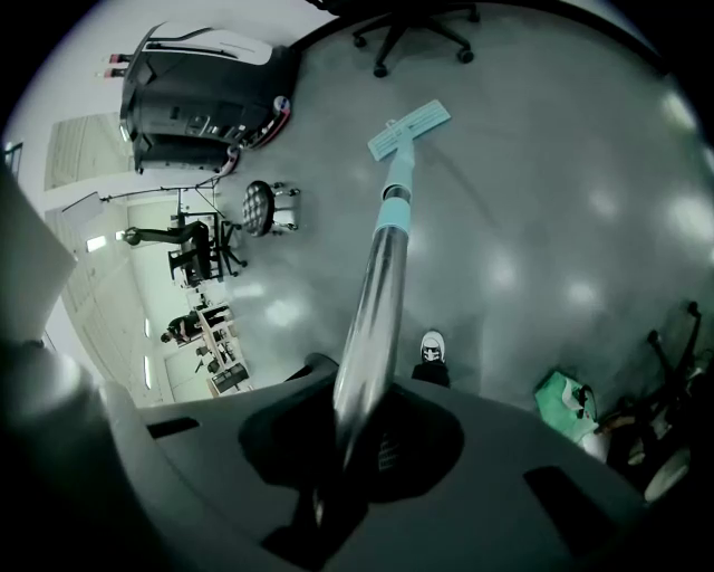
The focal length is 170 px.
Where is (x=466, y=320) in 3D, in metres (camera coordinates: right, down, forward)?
(0.445, 0.134, 0.608)

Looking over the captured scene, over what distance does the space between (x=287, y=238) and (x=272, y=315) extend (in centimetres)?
80.1

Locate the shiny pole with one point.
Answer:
(377, 292)

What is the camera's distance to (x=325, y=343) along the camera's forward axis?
1.139m

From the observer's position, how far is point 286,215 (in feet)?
3.347

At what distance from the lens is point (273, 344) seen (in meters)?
1.679

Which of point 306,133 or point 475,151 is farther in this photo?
point 306,133

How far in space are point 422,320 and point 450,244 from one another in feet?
1.128

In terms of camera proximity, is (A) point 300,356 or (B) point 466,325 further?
(A) point 300,356

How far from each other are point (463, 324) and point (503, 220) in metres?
0.425

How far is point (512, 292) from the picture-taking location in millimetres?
489

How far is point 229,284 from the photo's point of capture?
6.864 ft

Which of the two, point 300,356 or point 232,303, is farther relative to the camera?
point 232,303

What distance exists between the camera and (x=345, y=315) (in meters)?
0.961

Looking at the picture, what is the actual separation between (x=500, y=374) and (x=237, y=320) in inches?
121.83

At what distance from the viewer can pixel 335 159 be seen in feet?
2.383

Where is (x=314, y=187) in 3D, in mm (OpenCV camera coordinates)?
(-241, -556, 839)

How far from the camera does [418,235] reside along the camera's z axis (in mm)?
630
